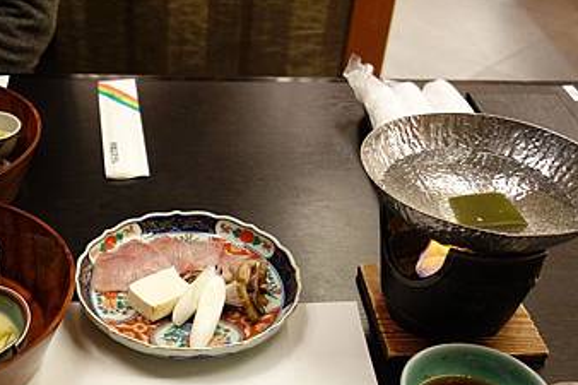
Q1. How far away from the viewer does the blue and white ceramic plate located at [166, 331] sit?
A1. 68.6 centimeters.

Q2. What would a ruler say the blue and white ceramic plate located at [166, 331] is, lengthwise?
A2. 14.5 centimeters.

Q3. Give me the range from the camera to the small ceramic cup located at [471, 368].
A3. 63.9 centimeters.

